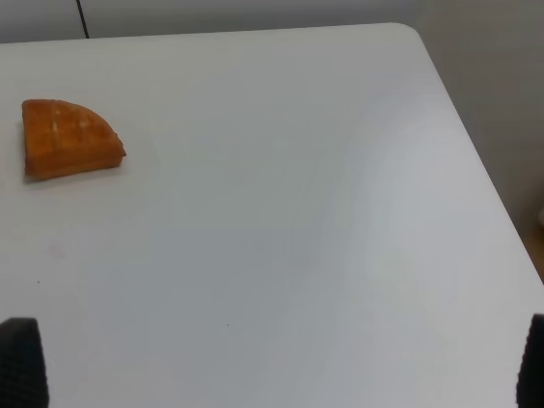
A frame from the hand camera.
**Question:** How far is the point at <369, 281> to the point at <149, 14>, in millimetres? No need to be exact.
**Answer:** 447 mm

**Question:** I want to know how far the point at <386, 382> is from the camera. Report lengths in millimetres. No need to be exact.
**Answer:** 413 mm

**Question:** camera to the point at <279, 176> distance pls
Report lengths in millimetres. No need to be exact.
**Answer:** 540 mm

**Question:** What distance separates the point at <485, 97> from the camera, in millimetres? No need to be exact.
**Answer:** 922 mm

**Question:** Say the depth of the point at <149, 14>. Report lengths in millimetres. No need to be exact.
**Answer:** 721 mm

